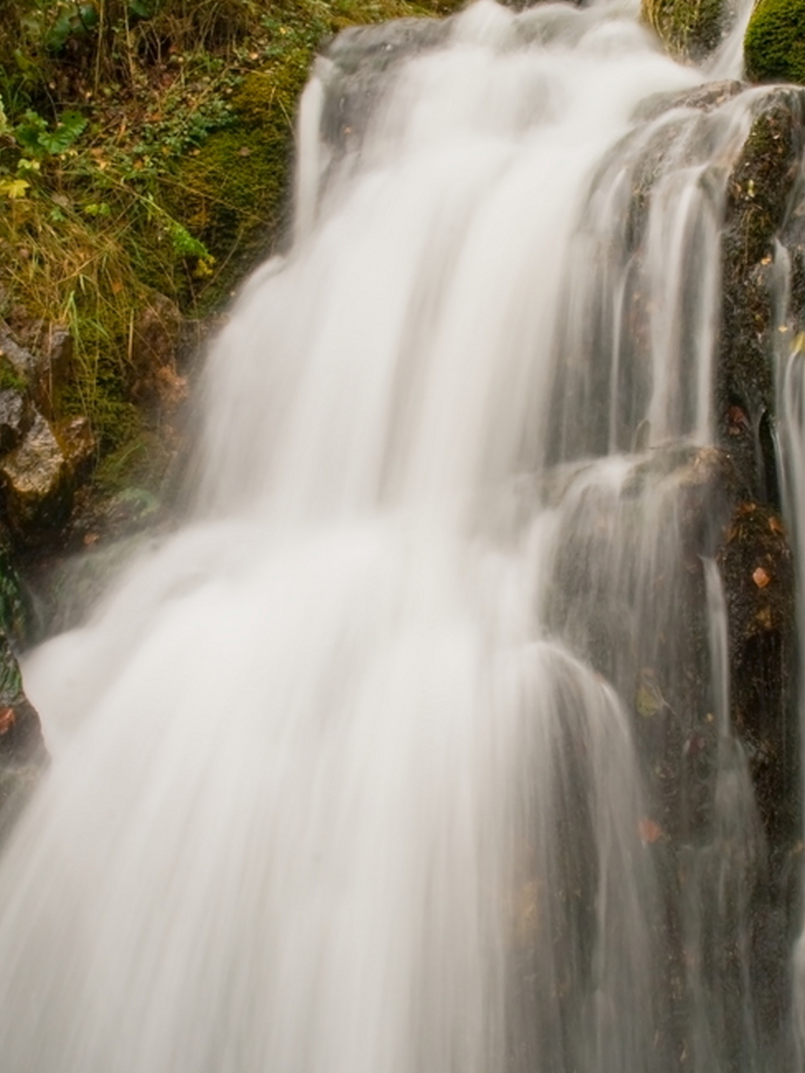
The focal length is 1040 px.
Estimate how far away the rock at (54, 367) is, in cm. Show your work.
Endpoints: (64, 325), (51, 409)
True size ≈ 36.4 cm
Size in the image = √((64 - 51)² + (409 - 325)²) = 85 px
Distance from the camera = focal length · true size / size in the image = 1040 · 36.4 / 85 = 445.4 cm
